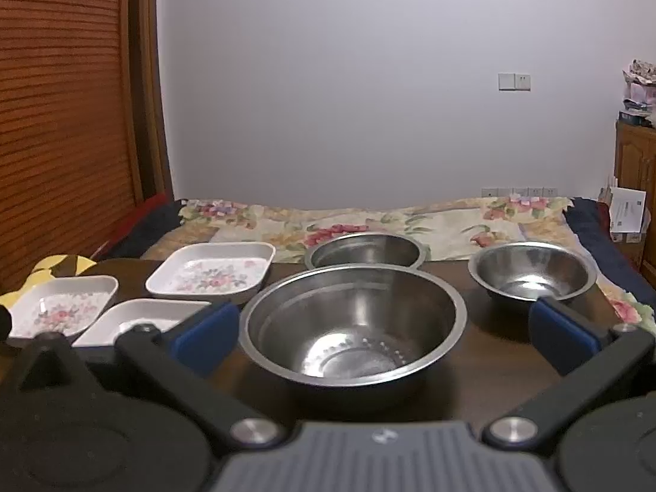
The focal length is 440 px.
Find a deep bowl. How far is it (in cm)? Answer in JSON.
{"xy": [363, 251], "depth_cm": 51.4}
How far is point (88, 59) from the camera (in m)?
1.056
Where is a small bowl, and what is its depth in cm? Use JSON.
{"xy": [531, 275], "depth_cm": 46.4}
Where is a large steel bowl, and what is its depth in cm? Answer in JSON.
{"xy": [352, 325], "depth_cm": 38.8}
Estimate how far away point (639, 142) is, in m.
1.897
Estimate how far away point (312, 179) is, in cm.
236.9
